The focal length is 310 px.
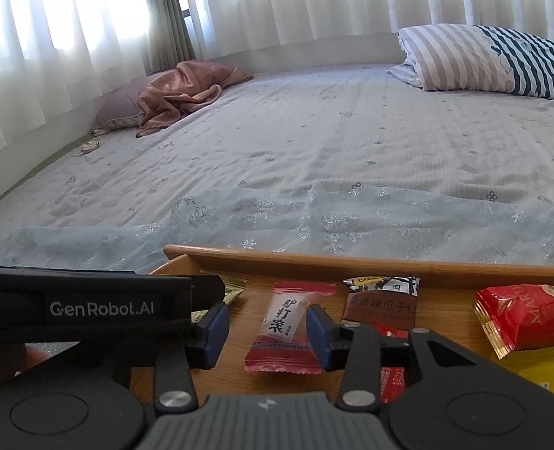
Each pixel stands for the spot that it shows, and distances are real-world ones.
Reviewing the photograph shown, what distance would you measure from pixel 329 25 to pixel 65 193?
123.7cm

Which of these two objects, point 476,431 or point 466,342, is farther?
point 466,342

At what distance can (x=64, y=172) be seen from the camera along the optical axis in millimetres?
716

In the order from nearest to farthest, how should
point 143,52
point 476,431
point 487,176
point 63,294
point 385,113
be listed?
point 476,431
point 63,294
point 487,176
point 385,113
point 143,52

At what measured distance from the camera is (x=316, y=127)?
1.881ft

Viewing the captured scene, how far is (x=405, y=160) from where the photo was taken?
397 mm

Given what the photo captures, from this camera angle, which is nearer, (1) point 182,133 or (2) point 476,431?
(2) point 476,431

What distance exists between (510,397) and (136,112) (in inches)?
43.63

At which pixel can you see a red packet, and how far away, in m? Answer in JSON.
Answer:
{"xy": [525, 319], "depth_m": 0.127}

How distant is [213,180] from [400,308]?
0.331 m

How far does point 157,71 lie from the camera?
1.283 m

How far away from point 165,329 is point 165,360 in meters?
0.014

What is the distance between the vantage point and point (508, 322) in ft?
0.442

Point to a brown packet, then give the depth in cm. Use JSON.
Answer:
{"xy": [382, 302], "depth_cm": 18.7}

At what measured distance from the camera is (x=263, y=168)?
444 millimetres

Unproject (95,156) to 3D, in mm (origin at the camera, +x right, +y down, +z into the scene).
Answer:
(-507, -196, 763)

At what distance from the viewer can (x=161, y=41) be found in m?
1.228

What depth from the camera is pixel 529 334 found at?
0.404 feet

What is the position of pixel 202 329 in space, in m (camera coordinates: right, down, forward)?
(-0.025, 0.034, 0.098)

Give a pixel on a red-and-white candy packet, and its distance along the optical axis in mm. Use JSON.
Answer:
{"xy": [285, 331], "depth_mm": 174}
